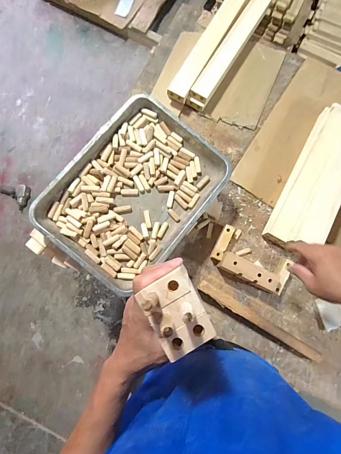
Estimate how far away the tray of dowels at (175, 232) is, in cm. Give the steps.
Edges: (186, 125), (72, 259)
Physical size ≈ 40.3 cm
Size in the image = √((186 − 72)² + (259 − 125)²) = 176 px
Focal length ≈ 260 px
Distance = focal length × physical size ÷ size in the image = 260 × 40.3 ÷ 176 = 59.5 cm
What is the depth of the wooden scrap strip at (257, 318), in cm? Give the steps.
Edges: (199, 284), (320, 361)
Physical size ≈ 36.1 cm
Size in the image = √((320 − 199)² + (361 − 284)²) = 143 px
Distance = focal length × physical size ÷ size in the image = 260 × 36.1 ÷ 143 = 65.6 cm
